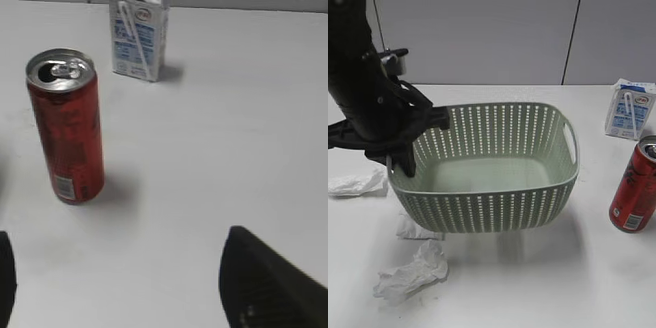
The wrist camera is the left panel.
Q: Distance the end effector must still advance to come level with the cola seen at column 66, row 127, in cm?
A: Around 20.0 centimeters
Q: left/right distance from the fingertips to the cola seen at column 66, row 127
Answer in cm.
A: Left by 3.8 centimeters
